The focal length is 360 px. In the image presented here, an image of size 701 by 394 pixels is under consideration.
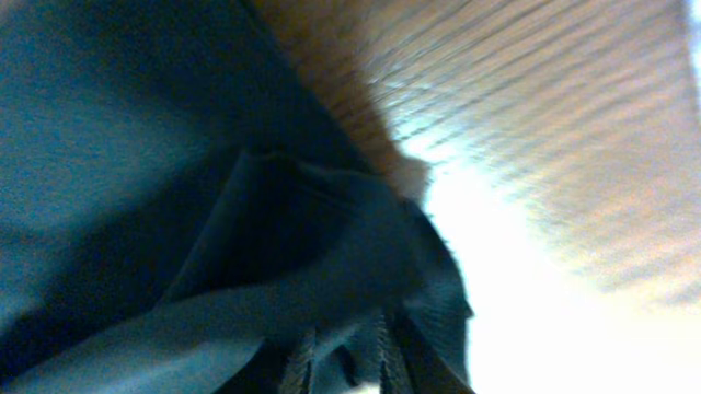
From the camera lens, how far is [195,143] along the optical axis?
8.4cm

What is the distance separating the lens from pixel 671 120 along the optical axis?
8.5 cm

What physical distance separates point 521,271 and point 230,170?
0.308 feet

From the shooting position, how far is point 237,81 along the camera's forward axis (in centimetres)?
7.7

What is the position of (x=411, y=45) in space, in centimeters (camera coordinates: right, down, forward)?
(1.3, -3.1, 7.3)

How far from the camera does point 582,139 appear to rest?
0.09 m

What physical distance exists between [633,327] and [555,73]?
11.4cm

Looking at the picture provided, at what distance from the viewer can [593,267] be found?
0.11 m

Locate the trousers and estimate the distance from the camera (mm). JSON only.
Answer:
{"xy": [274, 241], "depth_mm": 99}

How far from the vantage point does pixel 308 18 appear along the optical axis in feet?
0.23

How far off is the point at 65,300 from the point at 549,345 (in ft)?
0.56

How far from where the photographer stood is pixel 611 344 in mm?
140

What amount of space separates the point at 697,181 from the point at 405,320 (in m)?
0.09

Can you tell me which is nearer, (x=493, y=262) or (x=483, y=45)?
(x=483, y=45)

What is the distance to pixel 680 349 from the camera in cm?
14.4

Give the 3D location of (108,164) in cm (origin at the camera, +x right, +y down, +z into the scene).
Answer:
(-5.8, -0.7, 8.6)
